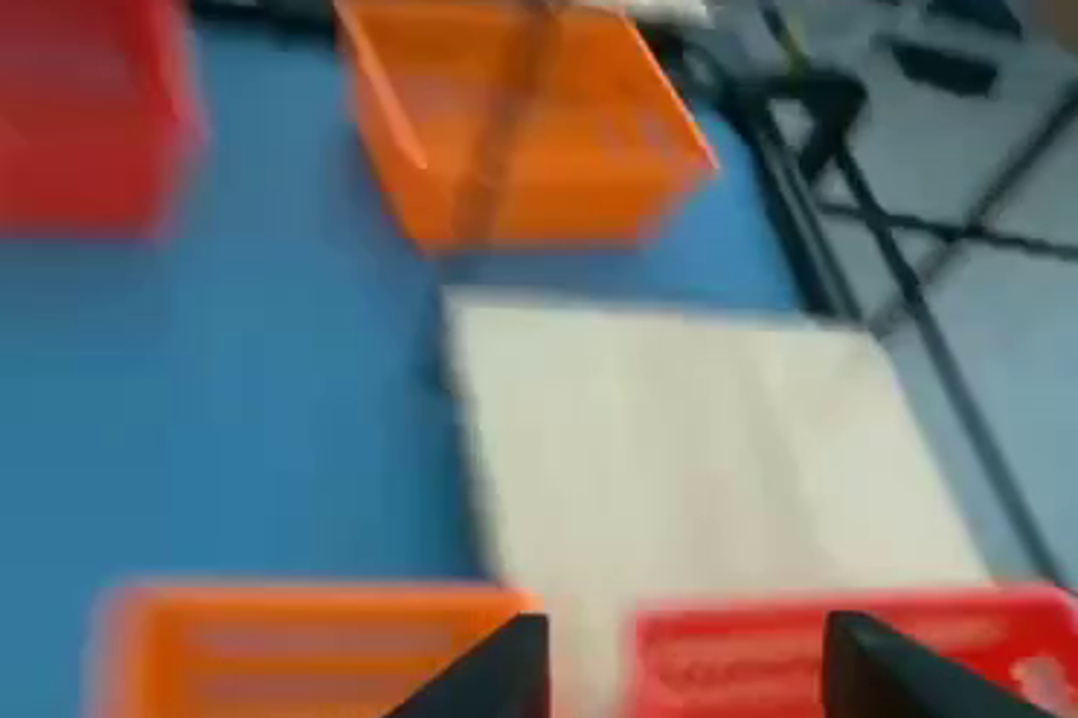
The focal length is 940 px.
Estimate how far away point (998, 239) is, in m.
2.259
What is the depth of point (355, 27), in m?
0.399
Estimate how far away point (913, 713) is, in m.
0.081
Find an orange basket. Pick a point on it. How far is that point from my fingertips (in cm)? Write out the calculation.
Where the fingertips would meet: at (685, 645), depth: about 10.9 cm
Orange basket: at (405, 30), depth: about 43.3 cm
Forward = object depth - fingertip depth = 43.3 - 10.9 = 32.4 cm
Right of the fingertips: about -9.8 cm
Down from the fingertips: about -23.0 cm
Straight-line distance = sqrt(forward^2 + right^2 + down^2) = sqrt(32.4^2 + (-9.8)^2 + (-23.0)^2) = 40.9 cm
